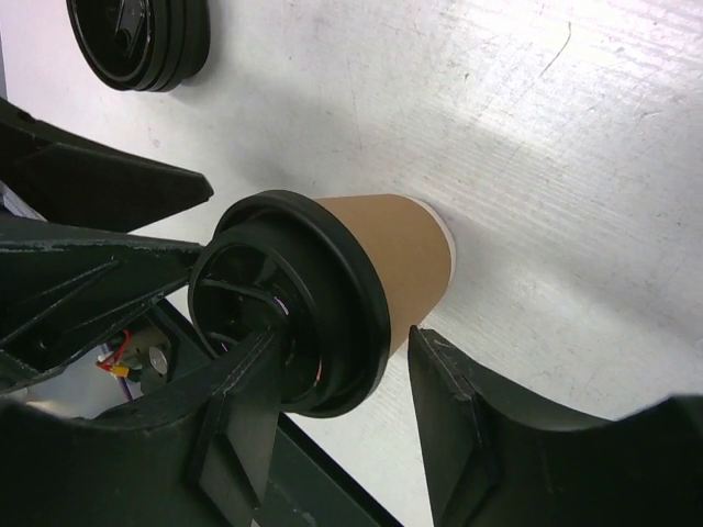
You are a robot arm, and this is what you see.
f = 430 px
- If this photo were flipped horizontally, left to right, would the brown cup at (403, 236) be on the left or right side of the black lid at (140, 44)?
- Left.
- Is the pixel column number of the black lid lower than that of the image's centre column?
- Yes.
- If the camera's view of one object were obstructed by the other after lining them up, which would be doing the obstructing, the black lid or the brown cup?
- The brown cup.
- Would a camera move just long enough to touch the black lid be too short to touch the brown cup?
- No.
